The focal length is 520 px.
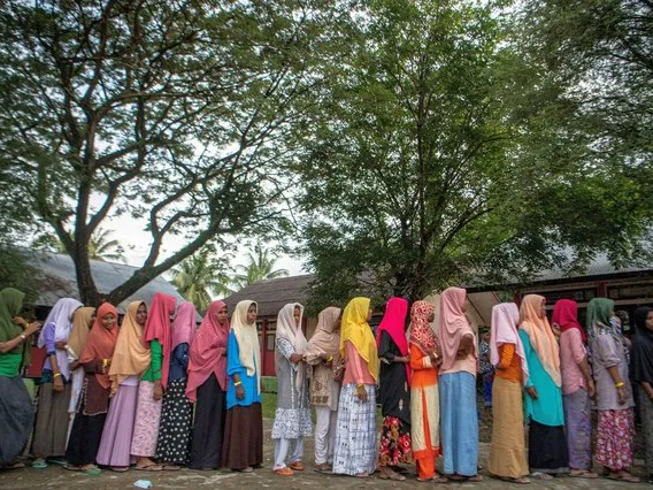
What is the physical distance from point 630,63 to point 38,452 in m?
9.74

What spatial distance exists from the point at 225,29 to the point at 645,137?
6.57 metres

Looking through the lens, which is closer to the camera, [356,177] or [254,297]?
[356,177]

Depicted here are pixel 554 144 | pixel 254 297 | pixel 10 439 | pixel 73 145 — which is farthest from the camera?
pixel 254 297

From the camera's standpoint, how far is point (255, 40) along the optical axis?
346 inches

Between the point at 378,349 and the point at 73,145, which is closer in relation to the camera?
the point at 378,349

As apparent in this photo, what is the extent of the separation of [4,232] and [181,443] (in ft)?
18.3

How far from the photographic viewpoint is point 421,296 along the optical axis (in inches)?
442

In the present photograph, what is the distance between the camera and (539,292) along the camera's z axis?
12.8 meters

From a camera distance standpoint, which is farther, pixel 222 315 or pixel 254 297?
pixel 254 297

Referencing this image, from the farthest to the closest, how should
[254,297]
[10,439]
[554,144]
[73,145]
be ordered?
[254,297], [73,145], [554,144], [10,439]

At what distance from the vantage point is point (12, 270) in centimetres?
969

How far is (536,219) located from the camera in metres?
9.59

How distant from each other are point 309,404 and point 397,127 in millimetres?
6993

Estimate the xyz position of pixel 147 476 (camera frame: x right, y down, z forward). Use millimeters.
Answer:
(-1698, 2204, 4999)

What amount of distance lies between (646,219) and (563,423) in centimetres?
543

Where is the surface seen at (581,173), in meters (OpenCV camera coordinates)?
(3.96, -1.12, 7.95)

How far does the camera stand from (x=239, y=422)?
5.30 metres

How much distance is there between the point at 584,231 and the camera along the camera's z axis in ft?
30.2

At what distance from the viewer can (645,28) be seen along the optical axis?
7.66 meters

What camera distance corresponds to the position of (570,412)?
541 cm

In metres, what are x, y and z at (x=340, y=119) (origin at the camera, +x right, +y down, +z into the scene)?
(0.29, -2.51, 10.36)

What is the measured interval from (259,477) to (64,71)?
726 centimetres
